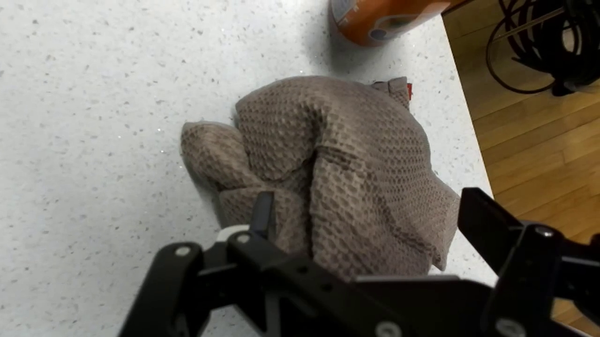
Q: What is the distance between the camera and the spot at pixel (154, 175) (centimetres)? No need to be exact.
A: 23 cm.
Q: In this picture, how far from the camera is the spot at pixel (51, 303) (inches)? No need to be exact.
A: 9 in.
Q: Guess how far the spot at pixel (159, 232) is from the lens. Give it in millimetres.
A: 232 mm.
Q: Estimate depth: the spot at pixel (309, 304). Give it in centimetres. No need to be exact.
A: 8 cm.
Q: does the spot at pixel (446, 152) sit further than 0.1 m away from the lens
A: Yes.
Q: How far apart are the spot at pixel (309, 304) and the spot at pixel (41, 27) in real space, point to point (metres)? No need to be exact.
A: 0.24 m.
